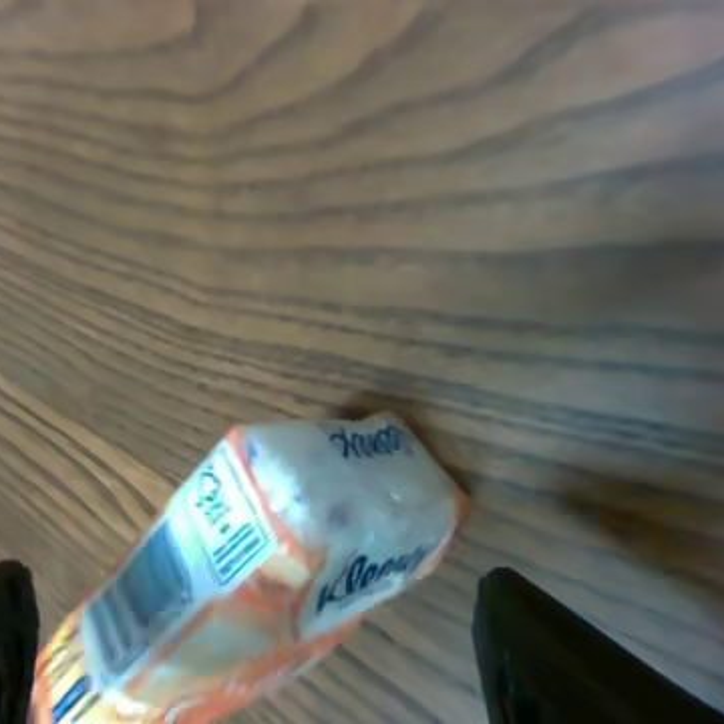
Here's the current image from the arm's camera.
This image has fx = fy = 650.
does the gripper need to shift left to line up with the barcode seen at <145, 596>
yes
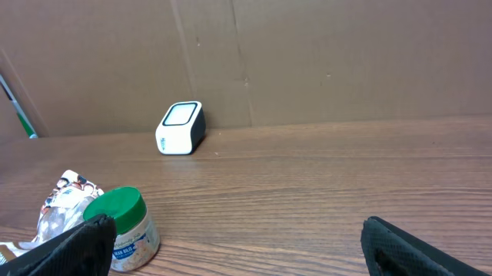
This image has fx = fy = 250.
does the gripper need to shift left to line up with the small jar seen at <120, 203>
yes
